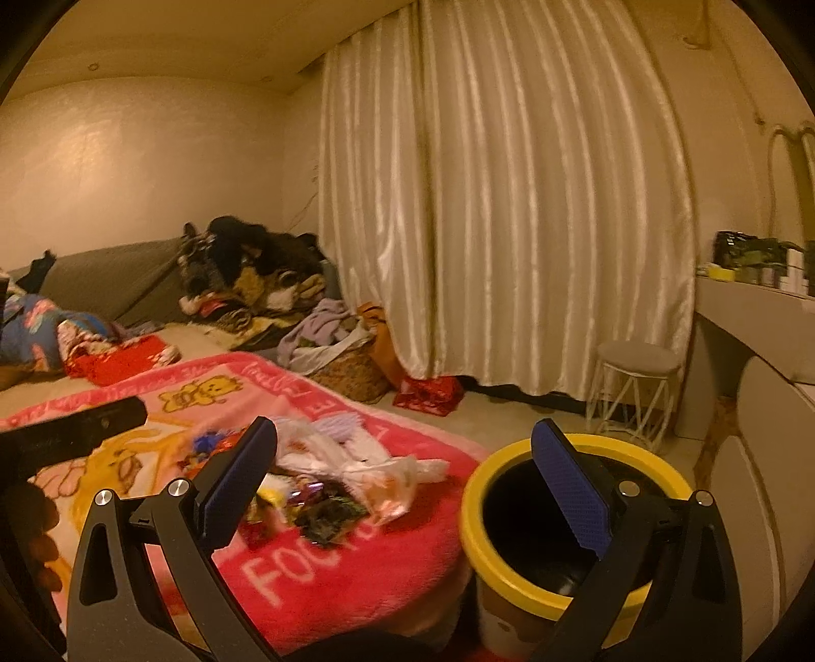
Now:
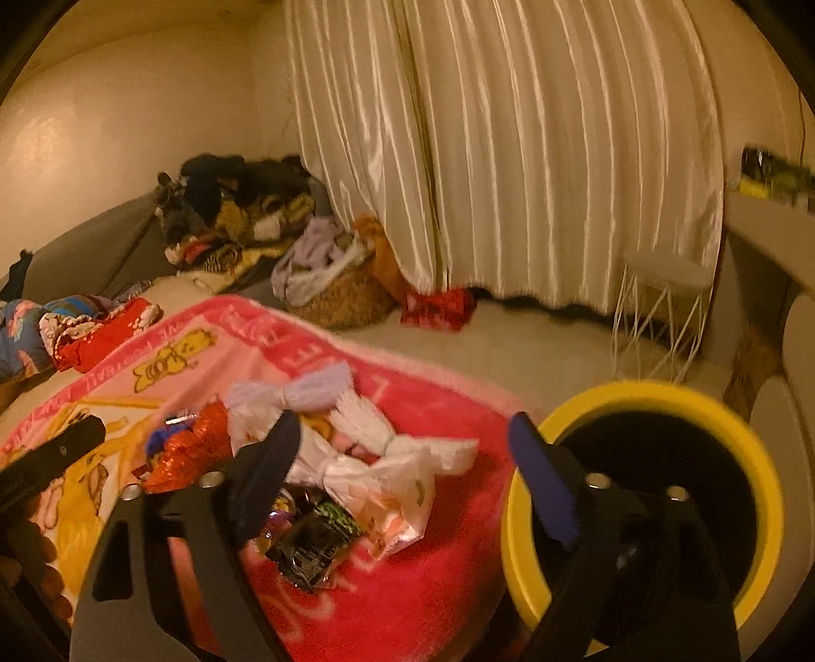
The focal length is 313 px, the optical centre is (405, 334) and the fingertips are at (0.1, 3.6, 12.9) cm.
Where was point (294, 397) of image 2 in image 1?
[317, 431]
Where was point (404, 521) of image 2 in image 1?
[396, 502]
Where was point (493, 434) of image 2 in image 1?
[459, 465]
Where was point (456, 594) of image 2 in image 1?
[429, 558]
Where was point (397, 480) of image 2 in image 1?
[394, 468]
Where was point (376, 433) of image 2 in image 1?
[378, 455]
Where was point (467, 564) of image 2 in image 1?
[437, 540]
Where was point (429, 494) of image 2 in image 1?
[413, 488]
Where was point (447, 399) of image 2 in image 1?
[428, 442]
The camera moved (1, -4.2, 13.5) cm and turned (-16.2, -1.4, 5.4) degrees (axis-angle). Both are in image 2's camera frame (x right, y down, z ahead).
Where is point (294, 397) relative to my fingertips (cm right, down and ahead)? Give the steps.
In image 1: (317, 431)
Lens distortion: too large to triangulate
Depth by eye ≈ 31.5 cm
Right of the camera ≈ -11.8 cm
Down from the camera ≈ 6.8 cm
From the fingertips = (right, down, depth) − fingertips = (-11.8, 6.8, 31.5) − (0.1, 3.6, 12.9) = (-11.9, 3.2, 18.6) cm
Between the fingers? no
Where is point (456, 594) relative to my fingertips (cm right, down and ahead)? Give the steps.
In image 1: (429, 558)
Lens distortion: too large to triangulate
Depth by eye ≈ 15.2 cm
Right of the camera ≈ 3.4 cm
Down from the camera ≈ 17.3 cm
From the fingertips = (right, down, depth) − fingertips = (3.4, 17.3, 15.2) − (0.1, 3.6, 12.9) = (3.3, 13.7, 2.3) cm
Between the fingers? no
